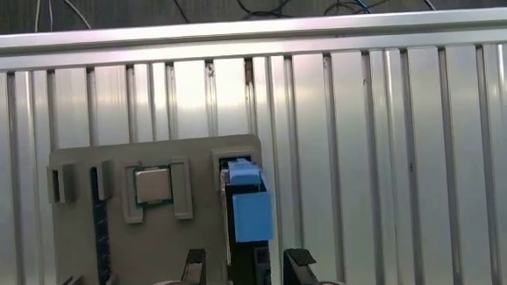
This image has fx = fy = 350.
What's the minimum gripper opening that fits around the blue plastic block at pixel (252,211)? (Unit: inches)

0.8 inches

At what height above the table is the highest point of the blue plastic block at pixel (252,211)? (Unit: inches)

6.3 inches

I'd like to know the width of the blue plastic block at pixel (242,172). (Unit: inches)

0.7 inches

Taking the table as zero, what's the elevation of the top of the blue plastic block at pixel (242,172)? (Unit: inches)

6.3 inches

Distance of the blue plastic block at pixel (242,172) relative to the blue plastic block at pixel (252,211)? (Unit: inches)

0.9 inches

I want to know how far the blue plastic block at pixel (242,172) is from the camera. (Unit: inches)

7.5 inches

